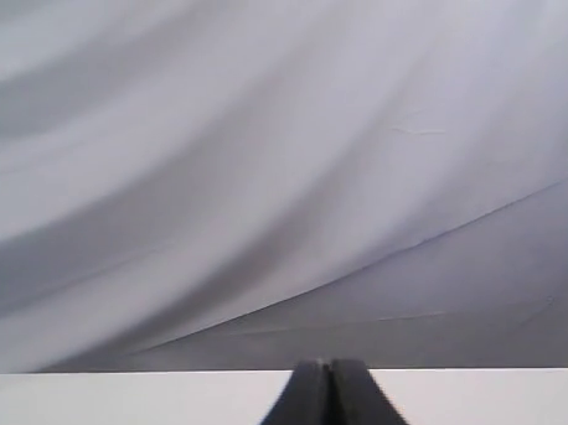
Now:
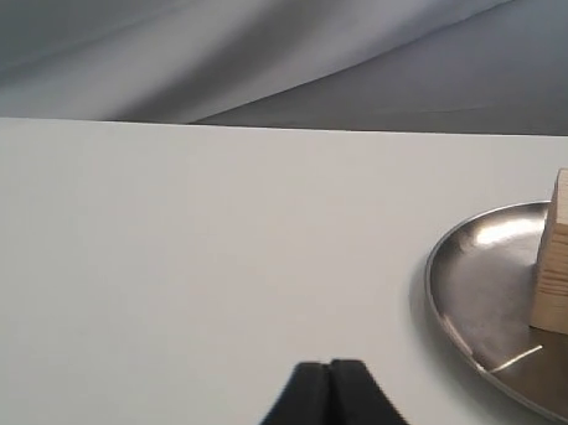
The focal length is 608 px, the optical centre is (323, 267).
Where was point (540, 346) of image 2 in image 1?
out of view
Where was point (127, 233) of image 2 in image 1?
out of view
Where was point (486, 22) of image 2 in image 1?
[435, 246]
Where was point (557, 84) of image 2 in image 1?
[503, 292]
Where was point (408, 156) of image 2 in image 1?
hidden
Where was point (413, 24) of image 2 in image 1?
[373, 249]
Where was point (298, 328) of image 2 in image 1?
out of view
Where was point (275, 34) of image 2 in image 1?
[255, 262]
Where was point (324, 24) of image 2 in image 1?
[296, 253]
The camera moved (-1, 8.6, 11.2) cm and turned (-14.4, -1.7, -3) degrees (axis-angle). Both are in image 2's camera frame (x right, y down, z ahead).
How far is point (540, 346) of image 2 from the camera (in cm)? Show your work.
Match in image 1: out of view, so can't triangulate
Depth by eye ~ 38.4 cm
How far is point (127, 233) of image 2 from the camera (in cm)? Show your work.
Match in image 1: out of view, so can't triangulate
Depth by eye ~ 49.8 cm
